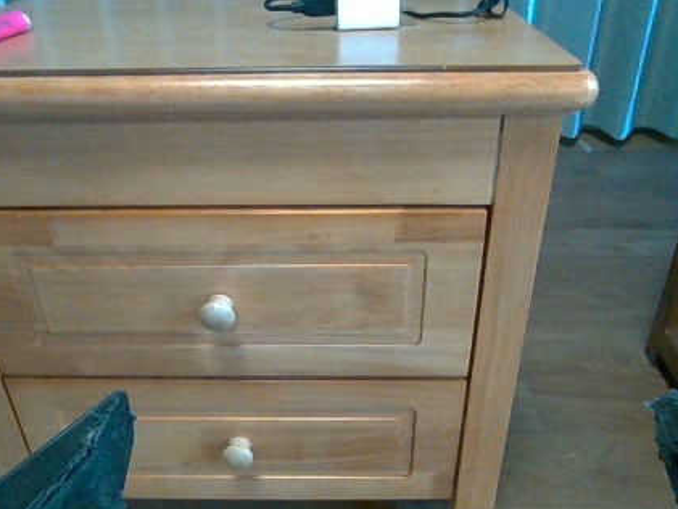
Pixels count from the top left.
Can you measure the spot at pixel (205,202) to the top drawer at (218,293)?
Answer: 3 in.
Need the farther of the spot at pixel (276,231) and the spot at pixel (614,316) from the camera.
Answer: The spot at pixel (614,316).
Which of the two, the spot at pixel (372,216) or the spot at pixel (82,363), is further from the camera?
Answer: The spot at pixel (82,363).
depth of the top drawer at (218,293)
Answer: 18 in.
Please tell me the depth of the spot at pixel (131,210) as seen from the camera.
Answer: 17 in.
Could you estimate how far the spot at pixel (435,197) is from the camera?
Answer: 16 in.
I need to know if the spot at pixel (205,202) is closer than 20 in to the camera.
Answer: Yes.
